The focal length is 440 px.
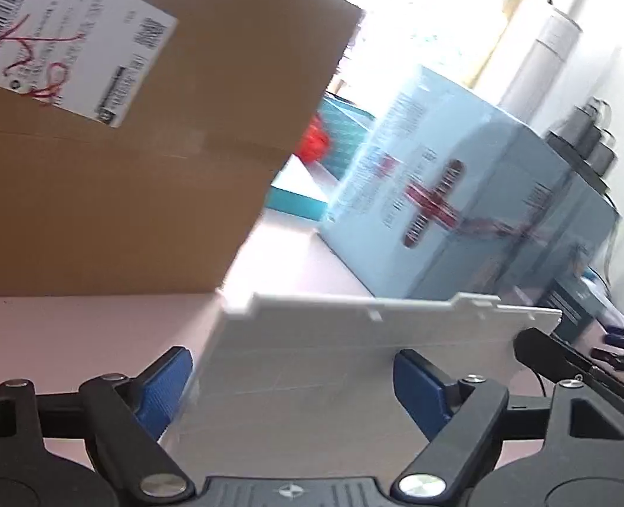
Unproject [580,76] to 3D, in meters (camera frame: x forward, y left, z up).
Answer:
(2.328, -1.762, 1.141)

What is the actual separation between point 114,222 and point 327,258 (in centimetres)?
33.9

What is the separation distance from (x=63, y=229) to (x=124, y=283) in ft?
0.274

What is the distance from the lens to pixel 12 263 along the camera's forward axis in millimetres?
269

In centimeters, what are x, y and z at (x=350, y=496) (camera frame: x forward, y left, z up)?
(5.9, -0.6, -3.6)

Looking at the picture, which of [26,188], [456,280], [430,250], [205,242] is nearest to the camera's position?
[26,188]

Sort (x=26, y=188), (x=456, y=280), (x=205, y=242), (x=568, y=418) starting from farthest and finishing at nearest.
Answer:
(x=456, y=280)
(x=205, y=242)
(x=26, y=188)
(x=568, y=418)

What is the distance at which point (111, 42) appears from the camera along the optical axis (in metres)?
0.215

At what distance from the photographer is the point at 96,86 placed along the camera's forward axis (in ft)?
0.743

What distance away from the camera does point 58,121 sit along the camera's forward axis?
225 mm

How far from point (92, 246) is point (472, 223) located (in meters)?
0.426

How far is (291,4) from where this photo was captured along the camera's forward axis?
264mm

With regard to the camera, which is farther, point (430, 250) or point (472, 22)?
point (472, 22)

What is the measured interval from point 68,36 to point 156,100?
7.4cm

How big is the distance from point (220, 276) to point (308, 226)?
0.846 ft

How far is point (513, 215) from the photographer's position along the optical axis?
1.984ft

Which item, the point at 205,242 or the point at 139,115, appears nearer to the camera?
the point at 139,115

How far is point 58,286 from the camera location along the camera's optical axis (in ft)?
1.009

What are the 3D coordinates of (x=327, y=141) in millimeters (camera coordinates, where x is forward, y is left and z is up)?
(915, -33, 237)

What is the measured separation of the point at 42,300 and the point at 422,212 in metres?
0.425

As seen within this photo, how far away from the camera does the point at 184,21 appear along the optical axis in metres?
0.232

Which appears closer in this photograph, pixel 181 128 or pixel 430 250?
pixel 181 128

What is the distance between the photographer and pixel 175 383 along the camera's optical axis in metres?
0.123
